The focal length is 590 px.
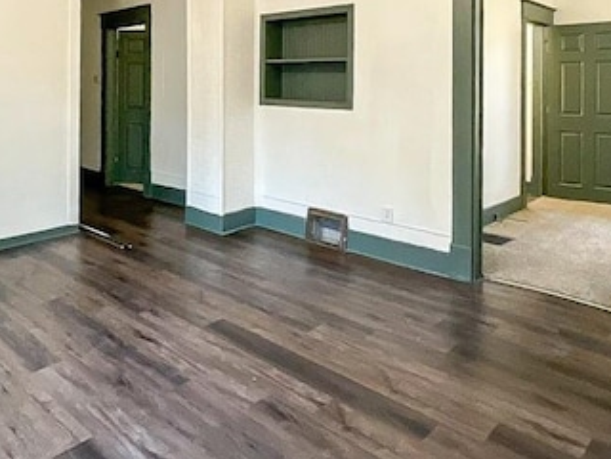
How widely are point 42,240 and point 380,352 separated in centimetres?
321

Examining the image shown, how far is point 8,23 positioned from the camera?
437cm

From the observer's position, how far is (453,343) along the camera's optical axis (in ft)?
11.2

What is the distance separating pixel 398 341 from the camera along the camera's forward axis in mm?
3406

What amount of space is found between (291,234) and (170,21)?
2.85 meters

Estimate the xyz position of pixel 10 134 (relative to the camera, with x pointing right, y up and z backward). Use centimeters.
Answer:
(-248, 79, -457)

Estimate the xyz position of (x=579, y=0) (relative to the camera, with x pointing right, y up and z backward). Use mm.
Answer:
(3224, 2770, -7427)

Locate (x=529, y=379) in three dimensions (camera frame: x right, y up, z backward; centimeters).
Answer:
(102, -68, -308)

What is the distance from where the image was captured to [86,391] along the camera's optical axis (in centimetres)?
265

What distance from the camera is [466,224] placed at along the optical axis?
172 inches

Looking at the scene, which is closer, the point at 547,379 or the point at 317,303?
the point at 547,379

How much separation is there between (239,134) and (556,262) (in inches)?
110

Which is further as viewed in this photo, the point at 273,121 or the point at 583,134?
the point at 583,134

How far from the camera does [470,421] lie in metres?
2.68

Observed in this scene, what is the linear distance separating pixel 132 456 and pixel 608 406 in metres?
2.03

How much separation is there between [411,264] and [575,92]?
4243mm

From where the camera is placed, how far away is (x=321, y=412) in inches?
104

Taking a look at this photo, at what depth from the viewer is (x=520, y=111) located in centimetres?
698

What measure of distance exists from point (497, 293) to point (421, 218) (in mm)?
734

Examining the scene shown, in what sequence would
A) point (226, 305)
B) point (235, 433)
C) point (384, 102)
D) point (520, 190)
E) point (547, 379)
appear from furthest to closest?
point (520, 190)
point (384, 102)
point (226, 305)
point (547, 379)
point (235, 433)

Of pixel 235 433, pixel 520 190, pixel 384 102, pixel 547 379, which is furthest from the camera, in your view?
pixel 520 190

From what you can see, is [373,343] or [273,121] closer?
[373,343]

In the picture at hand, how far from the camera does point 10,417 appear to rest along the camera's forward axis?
7.81ft
